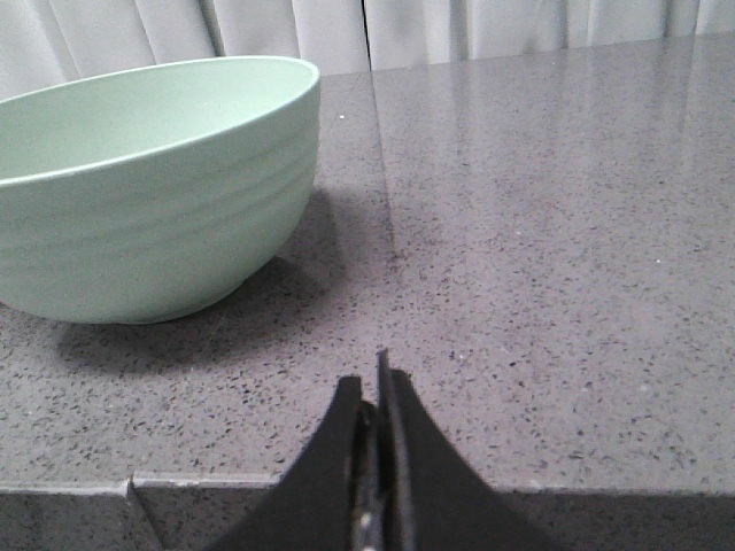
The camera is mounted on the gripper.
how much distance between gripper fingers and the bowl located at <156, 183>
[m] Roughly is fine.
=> ~0.13 metres.
